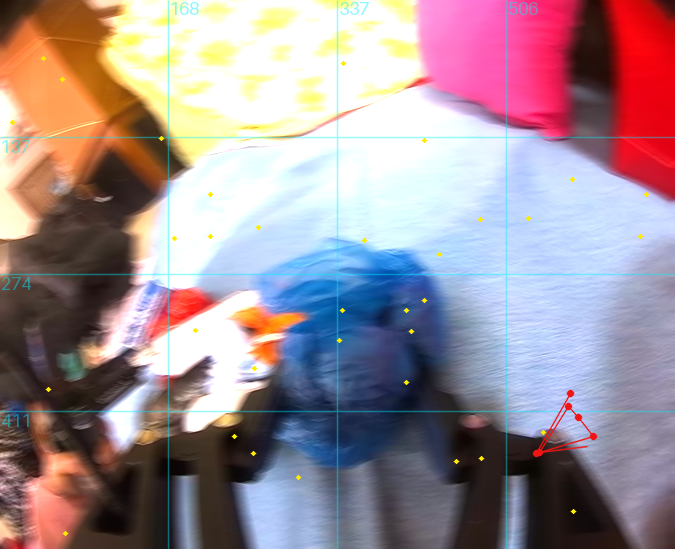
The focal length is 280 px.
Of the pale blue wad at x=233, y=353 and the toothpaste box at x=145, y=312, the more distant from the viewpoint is the toothpaste box.
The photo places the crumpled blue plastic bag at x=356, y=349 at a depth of four inches.
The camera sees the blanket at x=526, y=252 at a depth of six inches.
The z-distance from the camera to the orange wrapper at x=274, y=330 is seven inches.
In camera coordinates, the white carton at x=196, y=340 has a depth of eight inches.
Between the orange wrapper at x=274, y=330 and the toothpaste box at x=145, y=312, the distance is eight inches.
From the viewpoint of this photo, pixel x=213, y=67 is twenty-five inches away.
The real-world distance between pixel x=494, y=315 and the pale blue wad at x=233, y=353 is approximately seven inches.
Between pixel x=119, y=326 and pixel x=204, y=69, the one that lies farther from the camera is pixel x=204, y=69.
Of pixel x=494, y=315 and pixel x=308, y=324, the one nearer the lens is pixel x=308, y=324.
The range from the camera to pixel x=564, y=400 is four inches.
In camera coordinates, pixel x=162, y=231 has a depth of twenty-two inches.
